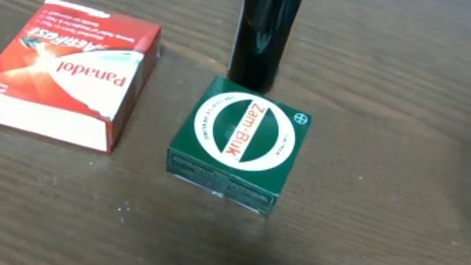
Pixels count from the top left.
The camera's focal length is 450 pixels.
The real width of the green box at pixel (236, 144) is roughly 62 millimeters.
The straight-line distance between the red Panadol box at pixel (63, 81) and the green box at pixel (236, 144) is 97 millimeters.
